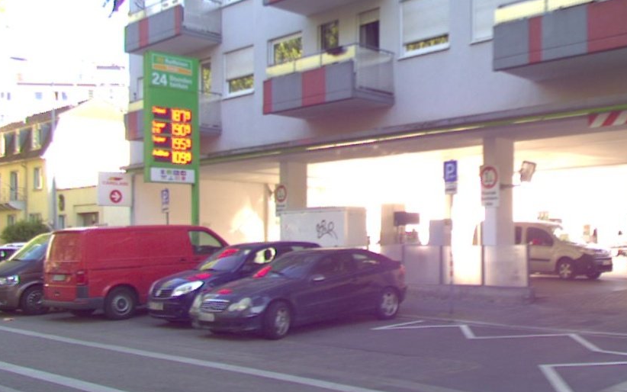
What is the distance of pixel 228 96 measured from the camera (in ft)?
79.8

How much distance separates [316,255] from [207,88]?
13.3 m

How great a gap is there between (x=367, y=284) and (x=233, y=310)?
9.04 feet

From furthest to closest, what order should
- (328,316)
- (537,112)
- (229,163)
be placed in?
1. (229,163)
2. (537,112)
3. (328,316)

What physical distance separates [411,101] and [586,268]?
7.51 meters

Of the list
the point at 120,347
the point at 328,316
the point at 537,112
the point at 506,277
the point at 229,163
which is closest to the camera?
the point at 120,347

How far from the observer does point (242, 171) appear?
26.7 meters

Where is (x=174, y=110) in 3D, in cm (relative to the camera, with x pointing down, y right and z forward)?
(-218, -358, 2097)

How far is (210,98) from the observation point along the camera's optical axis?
973 inches

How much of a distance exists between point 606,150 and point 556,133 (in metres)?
3.82

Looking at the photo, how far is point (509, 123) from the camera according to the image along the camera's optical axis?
635 inches

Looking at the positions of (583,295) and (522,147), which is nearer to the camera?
(583,295)

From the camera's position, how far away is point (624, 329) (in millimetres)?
11663

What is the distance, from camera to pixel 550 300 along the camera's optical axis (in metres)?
15.4

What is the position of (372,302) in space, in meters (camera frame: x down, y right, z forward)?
(1.91, 1.11, 14.02)

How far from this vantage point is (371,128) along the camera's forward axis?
18.5 metres

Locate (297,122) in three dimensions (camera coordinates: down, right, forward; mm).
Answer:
(-1981, -385, 21583)

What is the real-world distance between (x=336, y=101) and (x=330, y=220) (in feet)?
13.1

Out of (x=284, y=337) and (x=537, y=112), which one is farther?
(x=537, y=112)

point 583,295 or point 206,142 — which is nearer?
point 583,295

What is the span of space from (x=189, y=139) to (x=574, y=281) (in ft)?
37.3

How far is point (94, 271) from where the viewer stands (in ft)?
53.1

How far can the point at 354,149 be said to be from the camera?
20528 millimetres
